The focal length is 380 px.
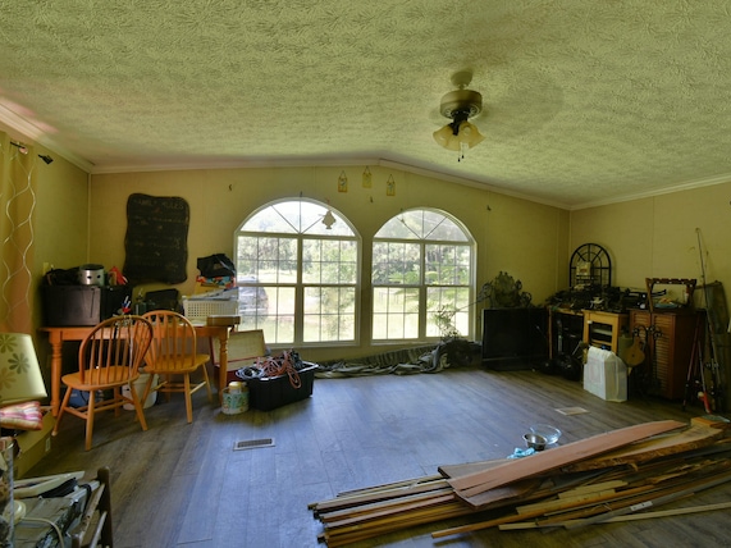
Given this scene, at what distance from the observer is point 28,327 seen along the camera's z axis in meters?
2.78

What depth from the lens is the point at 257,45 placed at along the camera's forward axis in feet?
6.67

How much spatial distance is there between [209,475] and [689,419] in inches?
156

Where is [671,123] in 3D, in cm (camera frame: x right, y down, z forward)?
(223, -110, 277)

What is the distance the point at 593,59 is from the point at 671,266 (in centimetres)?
311

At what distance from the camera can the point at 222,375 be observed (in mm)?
3477

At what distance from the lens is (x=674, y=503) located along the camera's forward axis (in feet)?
6.94

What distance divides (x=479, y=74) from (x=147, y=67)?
1.99 m

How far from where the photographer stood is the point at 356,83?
8.40ft

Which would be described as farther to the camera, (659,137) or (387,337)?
(387,337)

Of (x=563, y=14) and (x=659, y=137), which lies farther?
(x=659, y=137)

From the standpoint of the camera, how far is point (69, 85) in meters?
2.32

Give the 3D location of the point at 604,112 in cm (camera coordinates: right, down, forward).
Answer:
(172, -117, 273)

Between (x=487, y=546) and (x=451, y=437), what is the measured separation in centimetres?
112

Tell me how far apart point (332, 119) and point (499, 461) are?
285 centimetres

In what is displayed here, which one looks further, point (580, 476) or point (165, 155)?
point (165, 155)

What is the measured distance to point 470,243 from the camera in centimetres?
534

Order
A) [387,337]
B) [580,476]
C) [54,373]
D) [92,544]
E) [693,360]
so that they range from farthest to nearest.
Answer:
[387,337] → [693,360] → [54,373] → [580,476] → [92,544]

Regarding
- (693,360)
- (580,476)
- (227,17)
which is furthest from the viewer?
(693,360)

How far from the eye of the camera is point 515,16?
1.88 meters

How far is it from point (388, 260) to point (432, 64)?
293 cm

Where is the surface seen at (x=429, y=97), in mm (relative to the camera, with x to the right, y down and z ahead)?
(478, -1316, 2839)

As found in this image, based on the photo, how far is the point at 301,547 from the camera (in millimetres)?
1754
